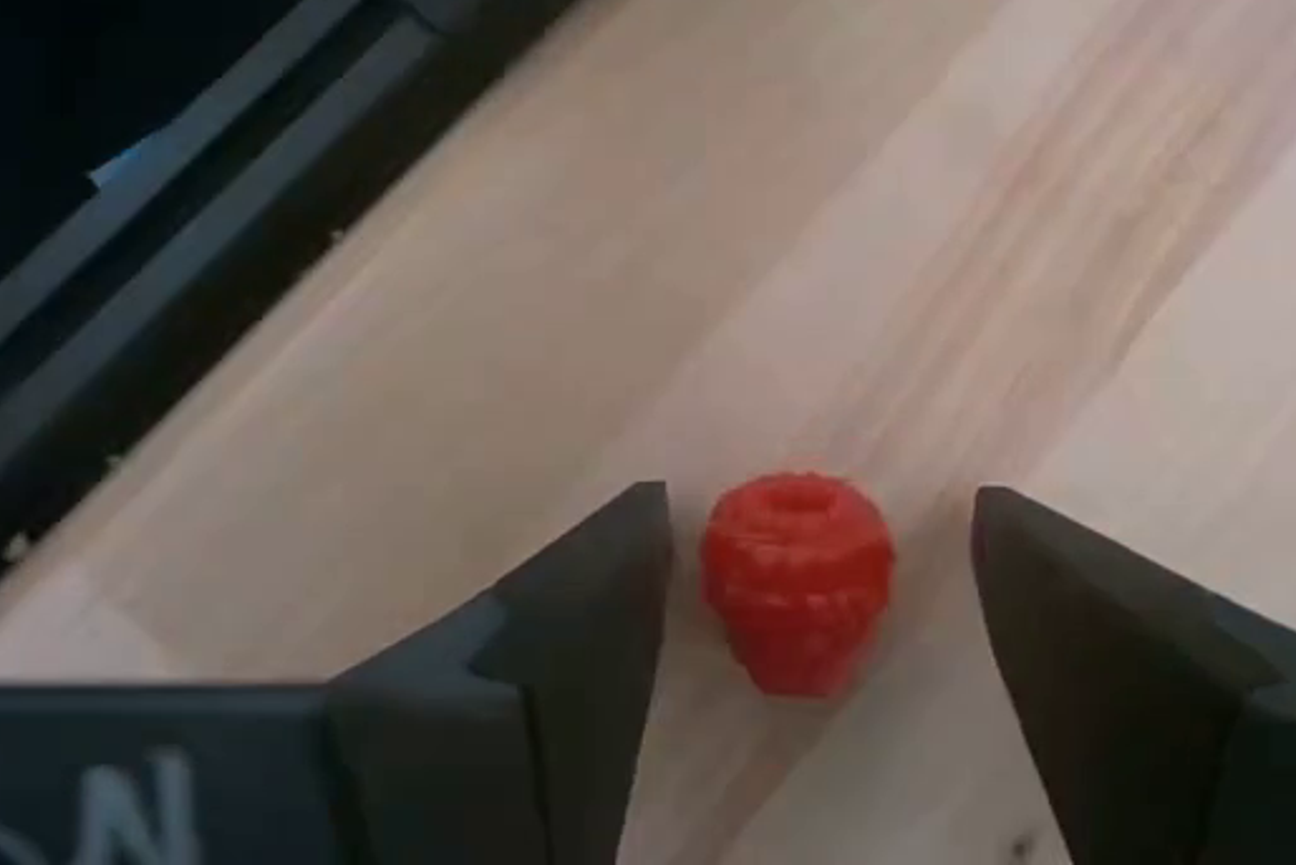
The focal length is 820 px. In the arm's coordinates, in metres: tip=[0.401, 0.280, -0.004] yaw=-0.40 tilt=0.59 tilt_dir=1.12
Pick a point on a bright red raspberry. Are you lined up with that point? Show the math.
Bright red raspberry: pixel (800, 578)
Where the gripper would land: (823, 546)
Error right in the picture: about -0.004 m
Error up in the picture: about -0.004 m
Picture right, in the arm's axes = (cos(yaw), sin(yaw)) = (cos(-0.40), sin(-0.40)) = (0.921, -0.389)
Picture up, in the arm's axes = (-sin(yaw), cos(yaw)) = (0.389, 0.921)
Move = error right * picture right + error up * picture up = -0.004 * (0.921, -0.389) + (-0.004) * (0.389, 0.921) = (-0.005, -0.002) m
Goal = tip + move = (0.401, 0.280) + (-0.005, -0.002) = (0.396, 0.278) m
Length of the move = sqrt((-0.005)^2 + (-0.002)^2) = 0.005 m
Lined up (within 0.02 m)? 0.005 < 0.02, so yes
